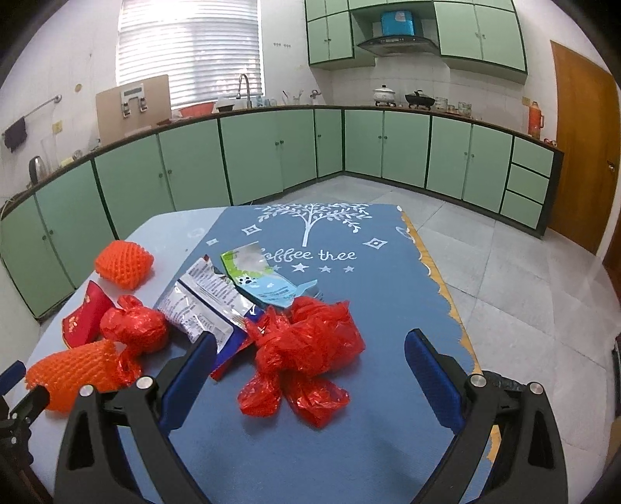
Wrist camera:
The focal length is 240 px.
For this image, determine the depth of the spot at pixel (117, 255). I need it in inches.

It's roughly 10.0 in from the lens.

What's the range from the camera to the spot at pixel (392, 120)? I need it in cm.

About 183.0 cm from the camera.

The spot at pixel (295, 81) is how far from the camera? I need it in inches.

Somewhere near 83.8 in.

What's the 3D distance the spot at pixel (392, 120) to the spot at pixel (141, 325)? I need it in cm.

The distance is about 235.2 cm.

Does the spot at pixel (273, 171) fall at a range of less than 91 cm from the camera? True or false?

False.

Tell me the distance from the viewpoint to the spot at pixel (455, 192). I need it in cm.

About 176.0 cm from the camera.

